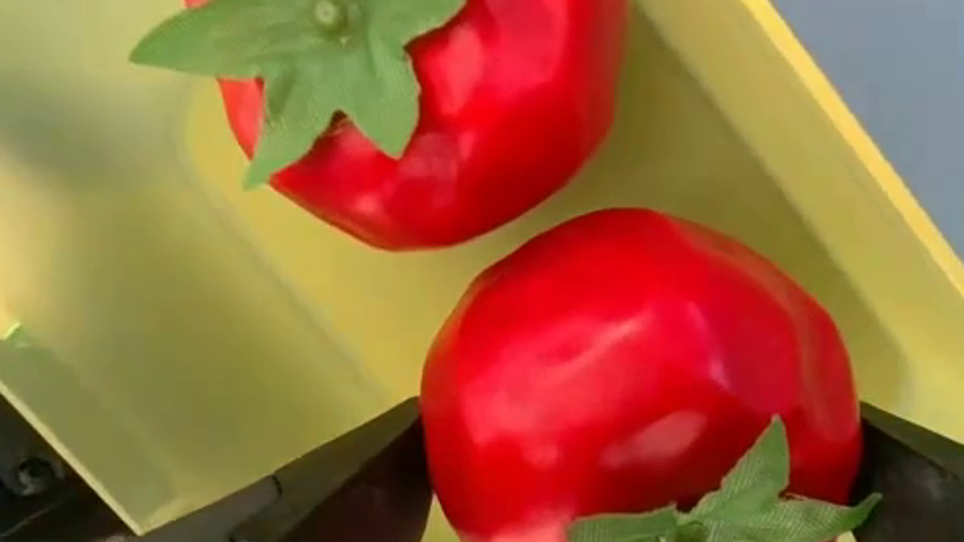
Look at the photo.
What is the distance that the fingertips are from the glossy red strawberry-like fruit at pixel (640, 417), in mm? My estimate: 35 mm.
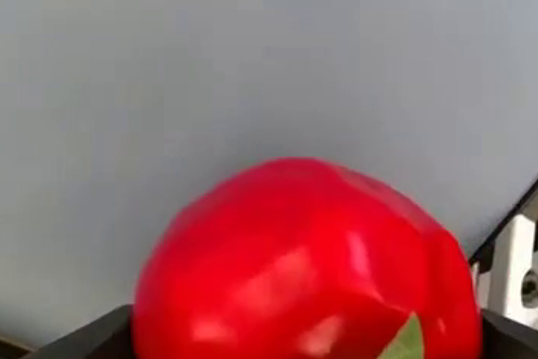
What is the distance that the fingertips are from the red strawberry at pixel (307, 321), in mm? My estimate: 33 mm.
